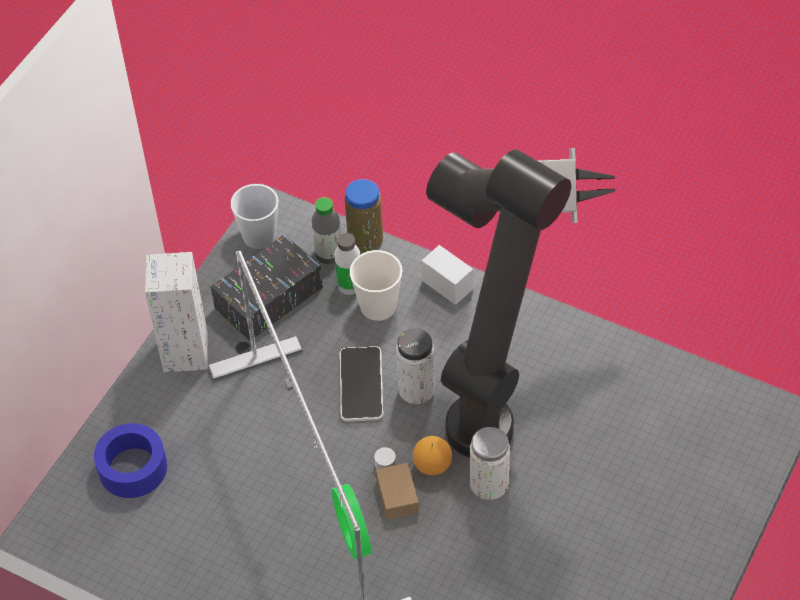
> Tell me if the box at (275, 283) is beyond 7.9 m from the camera.
No.
> Can you tell how far the jar at (415, 366) is from the camera?
Approximately 3.02 m.
> In the actual world, the cup at (256, 214) is how far from the box at (275, 283)?
Approximately 0.19 m.
> The cup at (256, 214) is how far from the camera?
Approximately 3.33 m.
> Guess how far point (219, 434) is from the lens.
Approximately 3.09 m.
> Tell me the distance between the camera and point (465, 423).
Approximately 3.02 m.
> checking depth order, point (421, 239) or point (427, 283) nearer the camera?
Point (427, 283).
